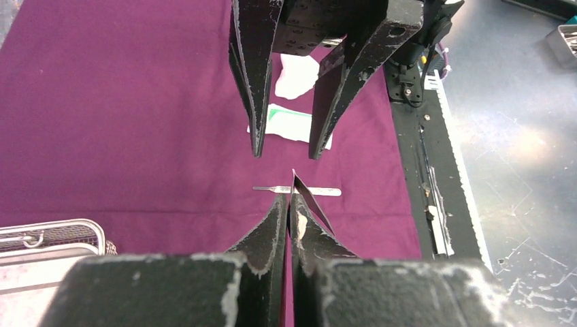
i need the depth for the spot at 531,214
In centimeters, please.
46.3 cm
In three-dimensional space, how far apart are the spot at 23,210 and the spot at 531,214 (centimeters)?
70.9 cm
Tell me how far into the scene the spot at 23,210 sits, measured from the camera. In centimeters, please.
34.7 cm
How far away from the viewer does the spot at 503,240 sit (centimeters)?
43.7 cm
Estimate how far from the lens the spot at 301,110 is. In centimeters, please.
46.6 cm
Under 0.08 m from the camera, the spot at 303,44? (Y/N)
N
